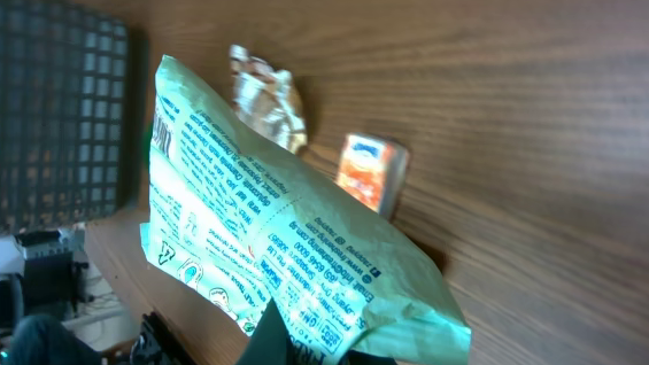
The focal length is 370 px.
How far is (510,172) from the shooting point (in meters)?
0.261

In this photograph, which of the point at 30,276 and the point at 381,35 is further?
the point at 30,276

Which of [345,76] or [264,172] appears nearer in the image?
[264,172]

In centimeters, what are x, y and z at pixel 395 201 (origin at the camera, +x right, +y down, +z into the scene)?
(6.2, 1.6, 32.3)

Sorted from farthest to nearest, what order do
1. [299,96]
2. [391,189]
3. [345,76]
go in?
1. [299,96]
2. [345,76]
3. [391,189]

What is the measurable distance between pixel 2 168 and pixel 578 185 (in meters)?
0.671

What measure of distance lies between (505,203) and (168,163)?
238 millimetres

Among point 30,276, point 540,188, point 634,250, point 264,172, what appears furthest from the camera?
point 30,276

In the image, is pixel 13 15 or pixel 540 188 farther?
pixel 13 15

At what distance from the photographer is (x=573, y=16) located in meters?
0.234

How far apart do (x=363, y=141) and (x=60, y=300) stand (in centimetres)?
341.6

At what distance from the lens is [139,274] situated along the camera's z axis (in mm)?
685

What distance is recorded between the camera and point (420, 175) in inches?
12.12

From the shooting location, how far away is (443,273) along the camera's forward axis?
29.6 centimetres

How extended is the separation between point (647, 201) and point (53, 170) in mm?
701

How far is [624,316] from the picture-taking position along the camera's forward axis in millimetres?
220

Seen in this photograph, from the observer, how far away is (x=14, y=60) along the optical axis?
0.502m

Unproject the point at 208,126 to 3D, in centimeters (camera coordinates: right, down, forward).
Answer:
(-2.9, -1.4, 9.4)

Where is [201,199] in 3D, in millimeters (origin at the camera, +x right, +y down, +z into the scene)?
(-31, 4, 95)

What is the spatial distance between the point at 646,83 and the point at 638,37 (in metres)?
0.028

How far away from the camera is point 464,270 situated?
0.285 meters

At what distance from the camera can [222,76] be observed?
0.501m

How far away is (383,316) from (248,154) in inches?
1.88
